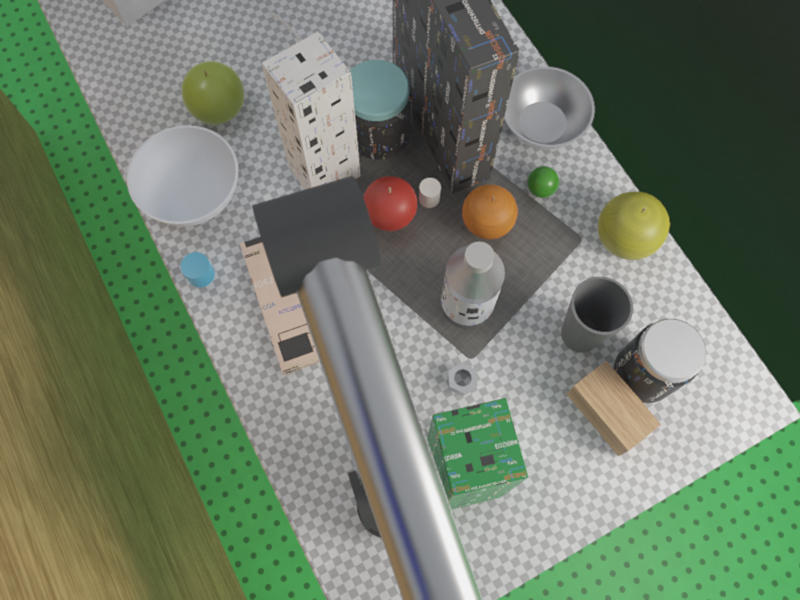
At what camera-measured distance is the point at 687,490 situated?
1.650 meters

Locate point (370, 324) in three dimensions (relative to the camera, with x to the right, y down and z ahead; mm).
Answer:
(-15, 13, 404)

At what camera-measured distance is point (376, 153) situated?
3.234ft

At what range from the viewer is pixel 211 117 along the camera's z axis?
3.214ft

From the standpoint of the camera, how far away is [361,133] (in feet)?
3.114

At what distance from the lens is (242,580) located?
1.587 metres

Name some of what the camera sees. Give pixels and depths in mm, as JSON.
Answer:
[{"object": "box", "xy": [314, 111], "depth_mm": 810}]

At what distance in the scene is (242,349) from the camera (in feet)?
3.024

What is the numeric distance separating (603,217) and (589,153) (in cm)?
12.8

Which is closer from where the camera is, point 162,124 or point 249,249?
point 249,249

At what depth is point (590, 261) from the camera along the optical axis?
961mm

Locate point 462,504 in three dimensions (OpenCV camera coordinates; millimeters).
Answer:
(66, 215, 820)

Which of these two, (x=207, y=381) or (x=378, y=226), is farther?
(x=207, y=381)

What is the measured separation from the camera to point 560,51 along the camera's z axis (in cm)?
149.6

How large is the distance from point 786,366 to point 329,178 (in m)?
0.855

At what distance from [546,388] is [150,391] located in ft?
3.477

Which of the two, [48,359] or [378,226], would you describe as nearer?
[378,226]

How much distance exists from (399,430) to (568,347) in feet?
1.841
